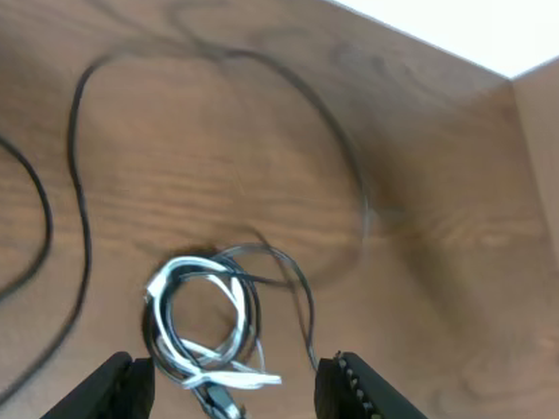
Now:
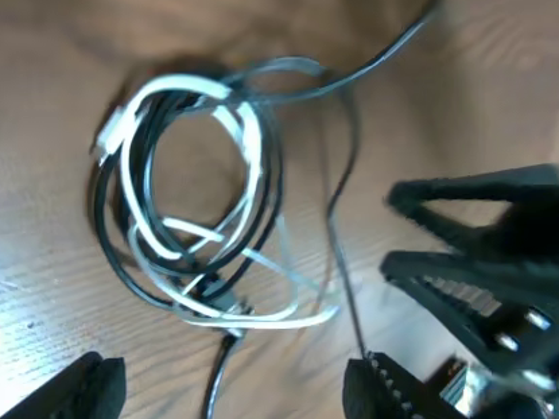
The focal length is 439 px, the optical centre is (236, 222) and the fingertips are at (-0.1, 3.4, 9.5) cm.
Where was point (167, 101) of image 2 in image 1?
[180, 270]
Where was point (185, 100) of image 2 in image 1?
[192, 269]
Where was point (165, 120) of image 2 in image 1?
[179, 280]
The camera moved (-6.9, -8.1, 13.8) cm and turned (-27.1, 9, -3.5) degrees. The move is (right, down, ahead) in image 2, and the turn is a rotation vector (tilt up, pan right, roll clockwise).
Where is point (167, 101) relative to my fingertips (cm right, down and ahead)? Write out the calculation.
Same point in image 1: (180, 270)
Lens distortion: small
With the camera's turn undone = (180, 270) rotated by (27.1, -9, 3.5) degrees = (104, 46)
Shift in x = 104 - 167 = -63 px
Pixels from centre = 104 - 236 = -132 px
Depth = (focal length · move right - pixels from centre · move ahead) / shift = (439 · (-6.9) - (-132) · 13.8) / (-63) = (-3029.1 - (-1821.6)) / (-63) = -1207.5 / (-63) = 19.2 cm
Right of the camera = (x - centre x) · depth / focal length = (167 - 236) · 19.2 / 439 = -3.0 cm
Down from the camera = (y - centre y) · depth / focal length = (101 - 222) · 19.2 / 439 = -5.3 cm
From the fingertips = (right, down, depth) - fingertips = (-3.0, -5.3, 19.2) - (-0.1, 3.4, 9.5) = (-2.9, -8.7, 9.7) cm
Between the fingers? no
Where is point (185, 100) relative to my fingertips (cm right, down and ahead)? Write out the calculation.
Same point in image 1: (192, 269)
Lens distortion: small
With the camera's turn undone = (192, 269) rotated by (27.1, -9, 3.5) degrees = (118, 46)
Shift in x = 118 - 185 = -67 px
Pixels from centre = 118 - 236 = -118 px
Depth = (focal length · move right - pixels from centre · move ahead) / shift = (439 · (-6.9) - (-118) · 13.8) / (-67) = (-3029.1 - (-1628.4)) / (-67) = -1400.7 / (-67) = 20.9 cm
Right of the camera = (x - centre x) · depth / focal length = (185 - 236) · 20.9 / 439 = -2.4 cm
Down from the camera = (y - centre y) · depth / focal length = (100 - 222) · 20.9 / 439 = -5.8 cm
From the fingertips = (right, down, depth) - fingertips = (-2.4, -5.8, 20.9) - (-0.1, 3.4, 9.5) = (-2.3, -9.2, 11.4) cm
Between the fingers? no
